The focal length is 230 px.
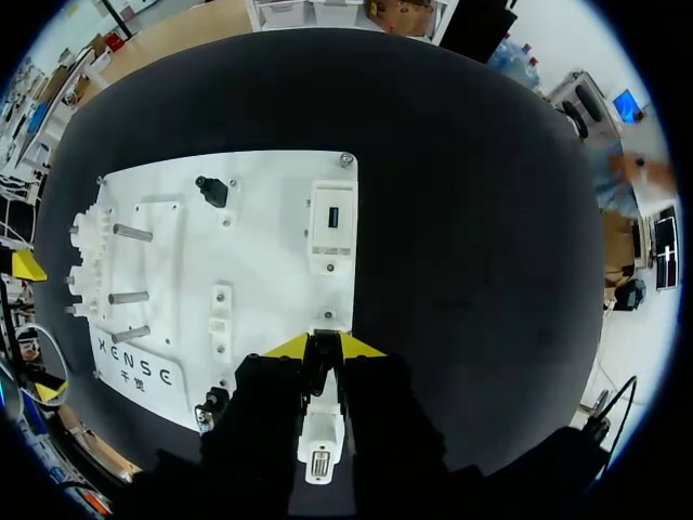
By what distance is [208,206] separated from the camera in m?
0.154

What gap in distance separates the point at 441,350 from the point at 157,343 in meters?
0.235

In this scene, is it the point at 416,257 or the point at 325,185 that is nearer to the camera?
the point at 325,185

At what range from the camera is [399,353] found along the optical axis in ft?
0.506

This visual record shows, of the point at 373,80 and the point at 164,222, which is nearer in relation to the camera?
the point at 164,222

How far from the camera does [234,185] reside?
156 mm

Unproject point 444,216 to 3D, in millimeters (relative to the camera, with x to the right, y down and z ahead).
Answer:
(86, -30, 164)

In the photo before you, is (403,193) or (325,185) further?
(403,193)

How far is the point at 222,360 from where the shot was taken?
0.143 m

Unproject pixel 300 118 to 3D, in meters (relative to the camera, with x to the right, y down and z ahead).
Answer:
(-0.029, -0.114, 0.168)

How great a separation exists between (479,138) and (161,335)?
33.9 cm

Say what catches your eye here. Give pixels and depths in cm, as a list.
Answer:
- white socket block (331, 221): 13.4 cm
- small dark Ethernet plug (323, 356): 10.0 cm
- white connector block (321, 440): 9.1 cm

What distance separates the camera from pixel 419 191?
165 millimetres

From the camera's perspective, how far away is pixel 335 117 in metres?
0.169

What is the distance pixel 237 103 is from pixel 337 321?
0.692ft

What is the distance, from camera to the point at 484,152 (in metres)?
0.170

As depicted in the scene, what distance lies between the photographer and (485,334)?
156 mm

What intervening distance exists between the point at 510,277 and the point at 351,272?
0.485 feet
